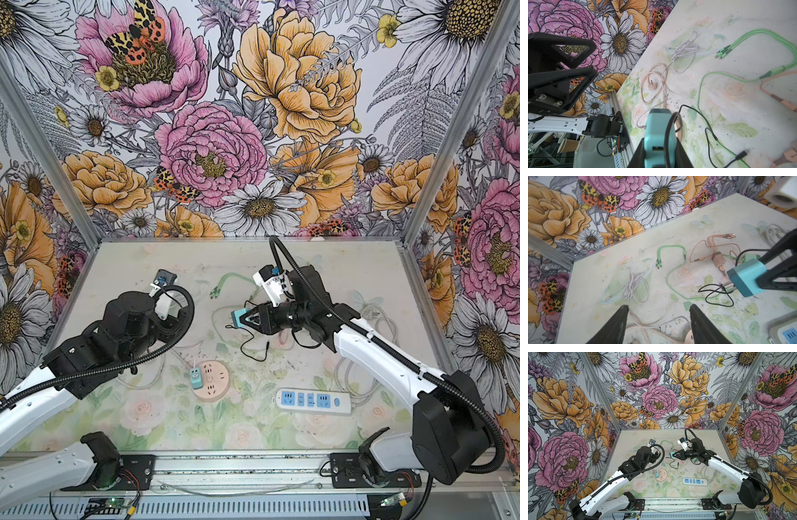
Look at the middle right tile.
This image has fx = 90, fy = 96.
(1) how far forward must the claw go to be level with the plug near (746, 276)
Give it in millimeters.
Solution: 50 mm.
(2) Distance and direction, both horizontal and vertical, from the gripper's aim to the plug near (746, 276) (millimeters)?
Solution: 131 mm right / 1 mm up.
